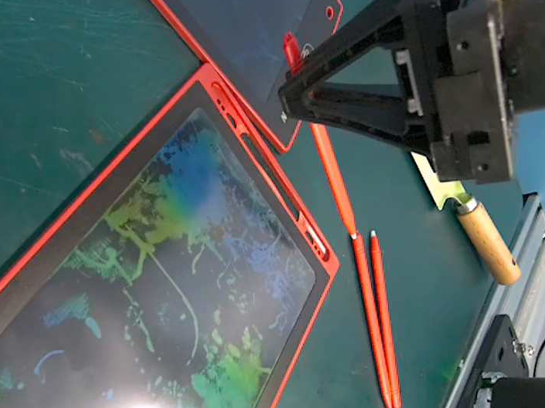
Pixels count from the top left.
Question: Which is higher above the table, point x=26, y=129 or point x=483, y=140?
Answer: Point x=483, y=140

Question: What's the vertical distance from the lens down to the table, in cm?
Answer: Approximately 19.4 centimeters

